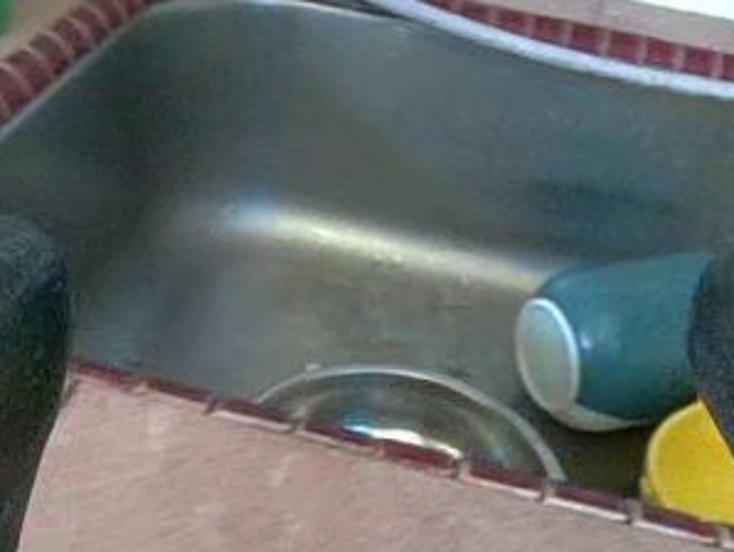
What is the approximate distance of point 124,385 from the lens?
0.771 feet

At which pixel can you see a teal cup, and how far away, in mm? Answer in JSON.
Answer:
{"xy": [617, 341], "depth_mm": 457}

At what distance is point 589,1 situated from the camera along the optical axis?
21.81 inches

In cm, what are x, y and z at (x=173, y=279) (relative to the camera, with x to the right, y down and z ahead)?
(-10.3, 0.2, 52.1)

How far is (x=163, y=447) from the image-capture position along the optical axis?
0.725ft

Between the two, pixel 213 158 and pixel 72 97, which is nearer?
pixel 72 97

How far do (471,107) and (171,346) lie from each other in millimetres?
201

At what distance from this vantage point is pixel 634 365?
0.46 m

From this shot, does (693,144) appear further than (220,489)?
Yes

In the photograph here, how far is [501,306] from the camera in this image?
0.56 m

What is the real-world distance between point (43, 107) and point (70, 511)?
21.5 centimetres

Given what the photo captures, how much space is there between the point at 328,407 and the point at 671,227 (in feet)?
0.70

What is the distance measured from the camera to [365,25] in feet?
1.68

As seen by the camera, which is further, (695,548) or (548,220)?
(548,220)

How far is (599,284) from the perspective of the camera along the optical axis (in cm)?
47.9

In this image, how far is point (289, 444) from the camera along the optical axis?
22.9 cm

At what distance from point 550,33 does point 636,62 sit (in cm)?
4.7

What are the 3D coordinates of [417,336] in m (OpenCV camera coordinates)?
(0.026, 0.032, 0.538)
